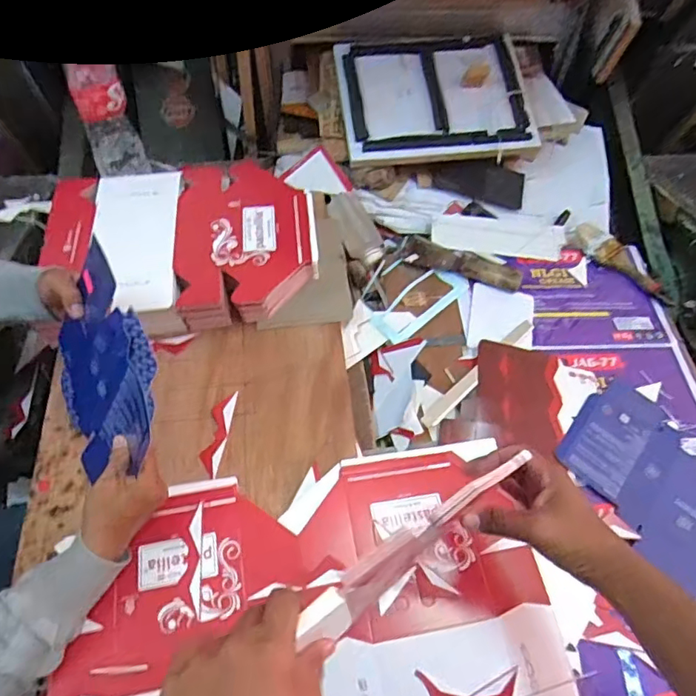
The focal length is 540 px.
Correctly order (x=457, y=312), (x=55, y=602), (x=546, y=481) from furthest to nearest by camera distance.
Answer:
(x=457, y=312), (x=55, y=602), (x=546, y=481)

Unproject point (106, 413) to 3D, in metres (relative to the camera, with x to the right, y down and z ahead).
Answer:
(-0.271, 0.073, 0.602)

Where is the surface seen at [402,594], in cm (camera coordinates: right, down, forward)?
(6.1, 27.7, 60.4)

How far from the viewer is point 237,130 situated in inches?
41.04

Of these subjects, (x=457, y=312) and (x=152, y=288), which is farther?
(x=457, y=312)

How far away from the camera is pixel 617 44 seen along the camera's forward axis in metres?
0.987

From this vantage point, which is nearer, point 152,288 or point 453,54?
point 152,288

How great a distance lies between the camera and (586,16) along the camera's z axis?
3.474 feet

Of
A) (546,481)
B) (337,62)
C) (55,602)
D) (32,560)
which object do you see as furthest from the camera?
(337,62)

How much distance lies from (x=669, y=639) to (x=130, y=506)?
0.487 metres

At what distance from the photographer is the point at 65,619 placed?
53.5 centimetres

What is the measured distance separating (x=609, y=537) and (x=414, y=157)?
28.13 inches

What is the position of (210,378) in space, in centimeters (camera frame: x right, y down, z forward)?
(-19.2, 4.3, 74.9)

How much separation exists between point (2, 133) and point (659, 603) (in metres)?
1.288

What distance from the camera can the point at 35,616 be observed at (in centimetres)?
52.0

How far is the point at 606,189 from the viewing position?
1.038 meters

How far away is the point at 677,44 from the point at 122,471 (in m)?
1.299

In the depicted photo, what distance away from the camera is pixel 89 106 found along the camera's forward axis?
855 mm

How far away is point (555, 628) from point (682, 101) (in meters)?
1.191

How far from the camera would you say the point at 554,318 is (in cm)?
85.3

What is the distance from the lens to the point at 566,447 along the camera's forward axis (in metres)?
0.717

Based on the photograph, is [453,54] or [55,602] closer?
[55,602]

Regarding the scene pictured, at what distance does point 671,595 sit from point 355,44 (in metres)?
0.991
